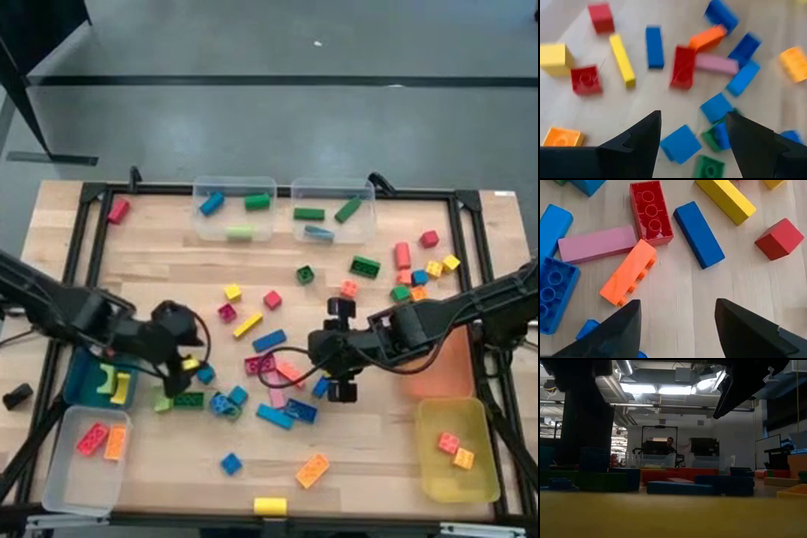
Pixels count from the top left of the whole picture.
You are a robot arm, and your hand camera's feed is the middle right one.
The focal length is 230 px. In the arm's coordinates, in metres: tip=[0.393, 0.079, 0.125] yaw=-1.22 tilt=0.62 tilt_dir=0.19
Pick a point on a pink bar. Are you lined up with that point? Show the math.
Pink bar: at (598, 244)
Where the gripper would land if it went straight down: (651, 324)
Gap right in the image ~ -0.054 m
Gap up in the image ~ 0.076 m
Image right, in the arm's axes = (cos(yaw), sin(yaw)) = (cos(-1.22), sin(-1.22)) = (0.344, -0.939)
Image up, in the arm's axes = (-sin(yaw), cos(yaw)) = (0.939, 0.344)
Move = gap right * image right + gap up * image up = -0.054 * (0.344, -0.939) + 0.076 * (0.939, 0.344) = (0.053, 0.077) m
Target = tip + move = (0.393, 0.079) + (0.053, 0.077) = (0.446, 0.156) m
Distance to move = sqrt(0.053**2 + 0.077**2) = 0.093 m
Lined up (within 0.02 m)? 0.093 >= 0.02, so no
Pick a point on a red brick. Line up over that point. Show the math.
Red brick: at (650, 211)
Where the gripper would land if it went straight down: (651, 324)
Gap right in the image ~ -0.003 m
Gap up in the image ~ 0.113 m
Image right, in the arm's axes = (cos(yaw), sin(yaw)) = (cos(-1.22), sin(-1.22)) = (0.344, -0.939)
Image up, in the arm's axes = (-sin(yaw), cos(yaw)) = (0.939, 0.344)
Move = gap right * image right + gap up * image up = -0.003 * (0.344, -0.939) + 0.113 * (0.939, 0.344) = (0.105, 0.042) m
Target = tip + move = (0.393, 0.079) + (0.105, 0.042) = (0.498, 0.121) m
Distance to move = sqrt(0.105**2 + 0.042**2) = 0.113 m
Lined up already (within 0.02 m)? 0.113 >= 0.02, so no
